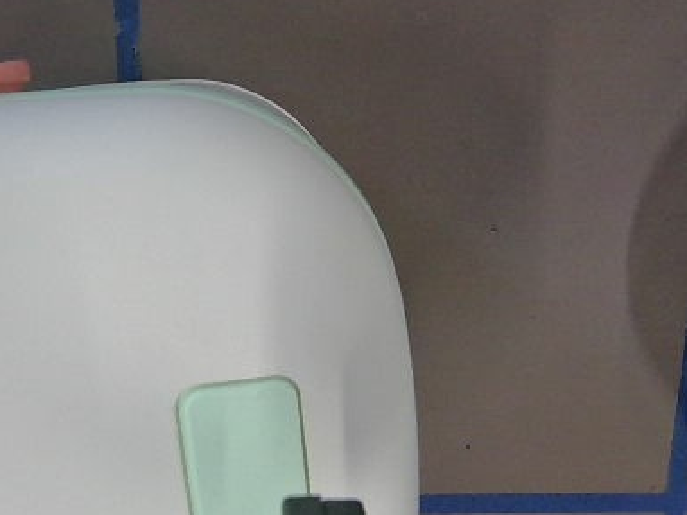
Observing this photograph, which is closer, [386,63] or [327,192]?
[327,192]

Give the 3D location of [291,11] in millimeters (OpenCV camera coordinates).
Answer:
(-21, -97, 326)

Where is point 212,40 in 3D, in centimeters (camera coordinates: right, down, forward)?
(-5.2, -8.7, 32.6)

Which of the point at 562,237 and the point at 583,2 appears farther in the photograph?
the point at 562,237

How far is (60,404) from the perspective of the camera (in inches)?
6.55

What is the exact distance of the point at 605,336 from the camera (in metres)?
0.372

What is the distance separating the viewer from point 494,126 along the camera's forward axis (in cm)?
34.5

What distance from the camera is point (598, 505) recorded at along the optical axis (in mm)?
392

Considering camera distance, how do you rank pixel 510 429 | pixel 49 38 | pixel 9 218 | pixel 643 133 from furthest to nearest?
pixel 510 429 > pixel 643 133 > pixel 49 38 > pixel 9 218

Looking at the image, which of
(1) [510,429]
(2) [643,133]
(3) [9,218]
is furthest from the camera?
(1) [510,429]

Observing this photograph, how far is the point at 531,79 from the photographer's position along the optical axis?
1.118ft

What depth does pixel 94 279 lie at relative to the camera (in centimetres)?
16.2

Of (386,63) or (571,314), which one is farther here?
(571,314)

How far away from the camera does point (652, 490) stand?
1.288 feet

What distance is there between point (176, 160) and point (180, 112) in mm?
12

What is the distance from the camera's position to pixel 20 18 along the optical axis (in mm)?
318

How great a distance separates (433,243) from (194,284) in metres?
0.202

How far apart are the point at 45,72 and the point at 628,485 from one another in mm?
313

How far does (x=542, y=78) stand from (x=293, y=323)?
21.1 cm

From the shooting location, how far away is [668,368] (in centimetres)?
37.8

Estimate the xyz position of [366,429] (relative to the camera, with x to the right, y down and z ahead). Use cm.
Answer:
(0.5, 3.7, 18.1)

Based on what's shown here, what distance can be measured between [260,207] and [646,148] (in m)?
0.233

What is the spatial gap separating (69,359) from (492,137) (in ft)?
0.742
